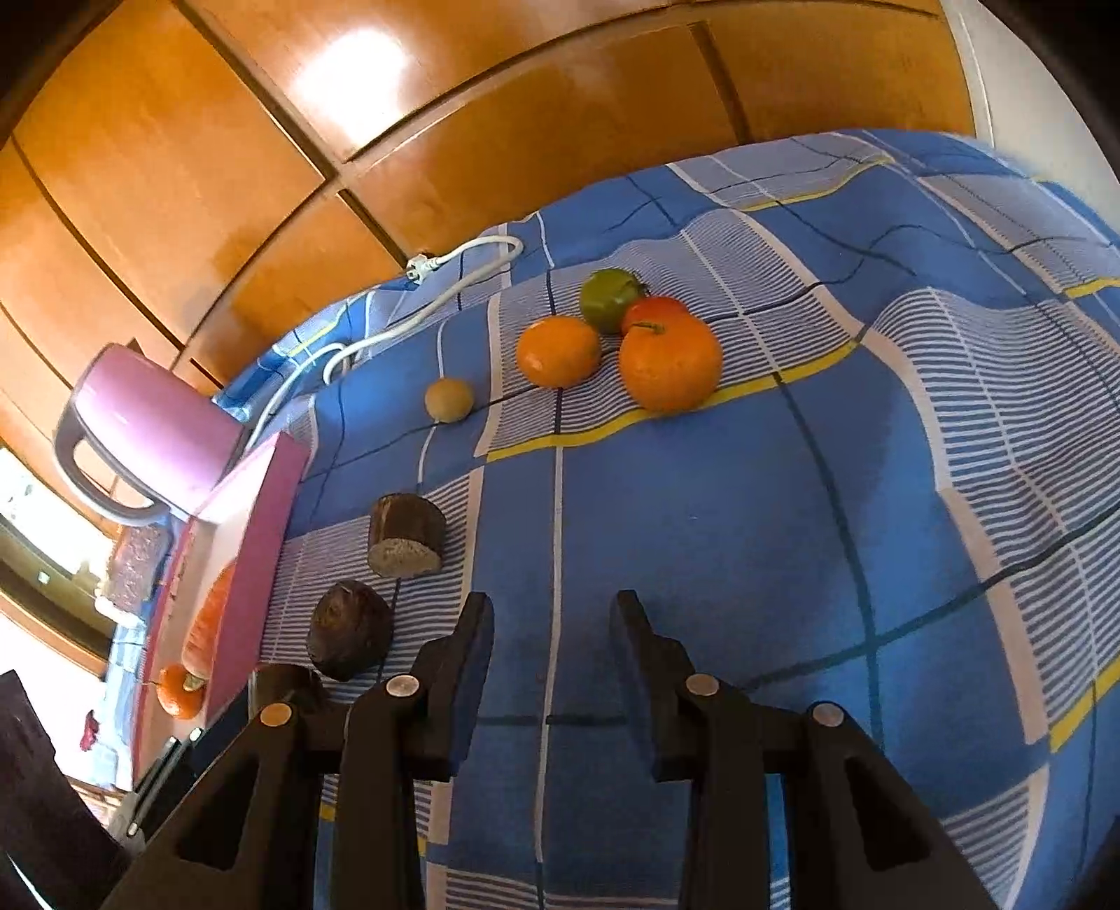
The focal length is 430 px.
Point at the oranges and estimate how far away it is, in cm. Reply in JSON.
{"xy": [558, 349], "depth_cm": 18.4}
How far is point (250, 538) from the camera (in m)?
0.218
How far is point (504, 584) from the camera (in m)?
0.149
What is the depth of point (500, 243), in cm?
33.0
